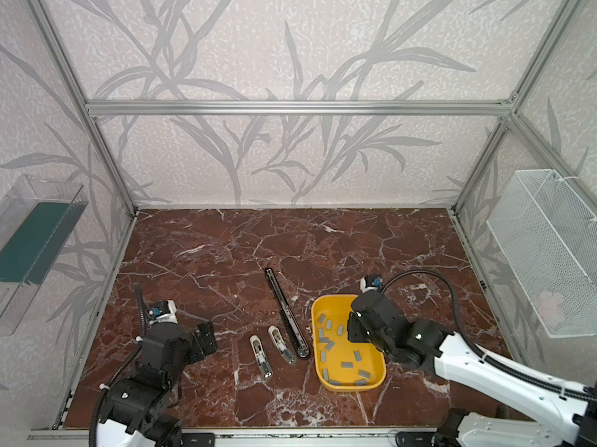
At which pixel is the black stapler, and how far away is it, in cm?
(292, 327), 91.7 cm
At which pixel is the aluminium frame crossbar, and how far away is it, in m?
(466, 107), 0.970 m
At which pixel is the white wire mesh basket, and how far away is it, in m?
(567, 288), 0.787 m
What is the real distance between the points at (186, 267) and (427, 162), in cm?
86.5
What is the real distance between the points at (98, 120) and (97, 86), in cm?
9.9
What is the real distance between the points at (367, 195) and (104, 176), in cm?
89.8
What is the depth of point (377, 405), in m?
0.82
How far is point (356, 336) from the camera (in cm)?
73.5
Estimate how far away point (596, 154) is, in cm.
74.6
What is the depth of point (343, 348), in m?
0.91
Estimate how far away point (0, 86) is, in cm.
70.0
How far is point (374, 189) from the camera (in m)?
1.23
